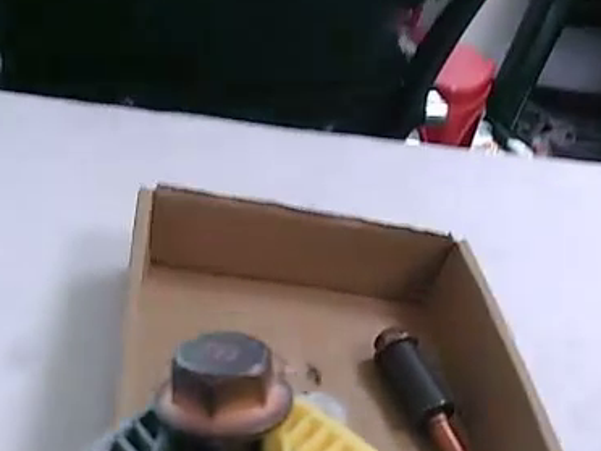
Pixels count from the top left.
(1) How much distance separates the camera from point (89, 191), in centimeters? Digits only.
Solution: 37
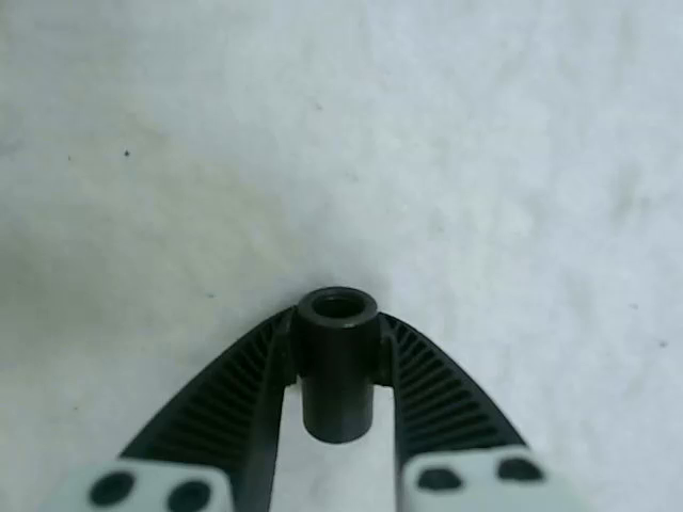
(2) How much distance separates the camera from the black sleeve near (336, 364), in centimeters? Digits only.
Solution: 12
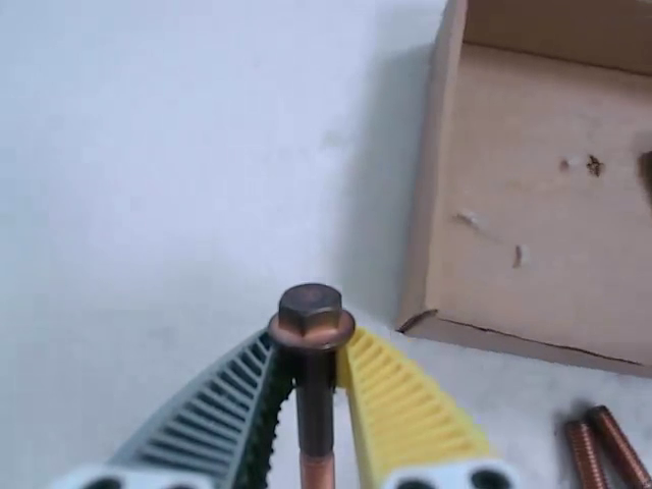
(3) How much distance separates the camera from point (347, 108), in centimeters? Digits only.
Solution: 22
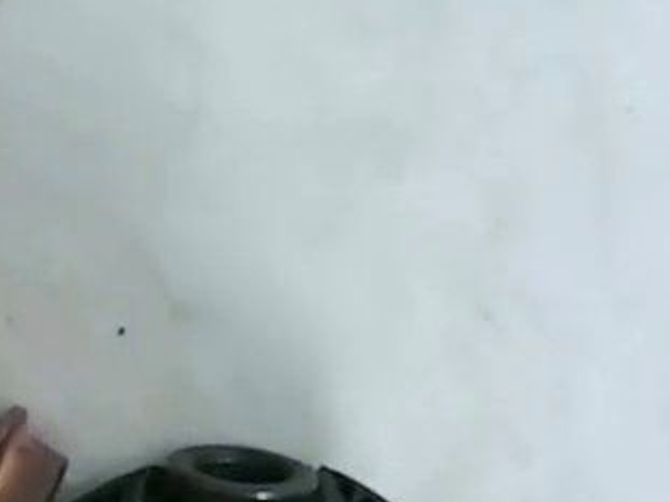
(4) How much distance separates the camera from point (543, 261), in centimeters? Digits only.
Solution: 12
